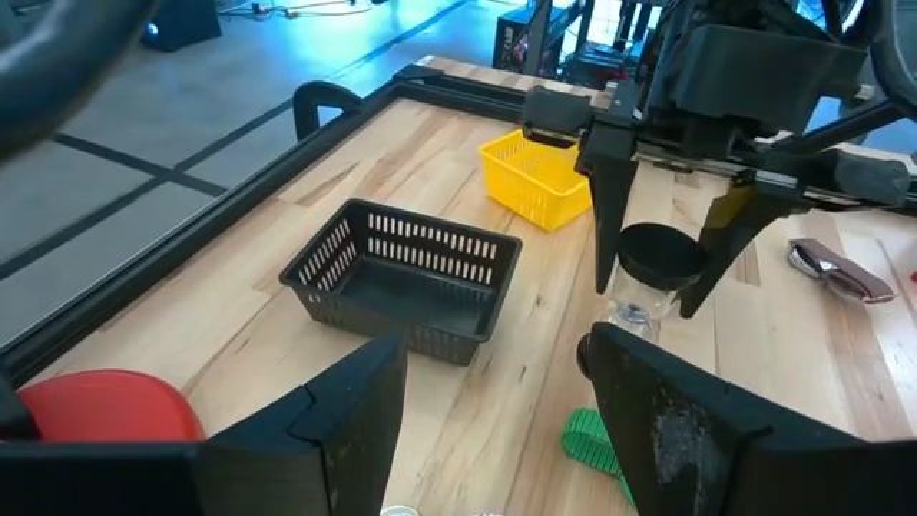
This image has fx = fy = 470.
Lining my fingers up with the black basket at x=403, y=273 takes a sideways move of sixty-three millimetres to the left.
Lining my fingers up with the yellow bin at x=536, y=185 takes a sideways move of sixty millimetres to the right.
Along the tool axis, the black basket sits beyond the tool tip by two hundred eighty-eight millimetres.
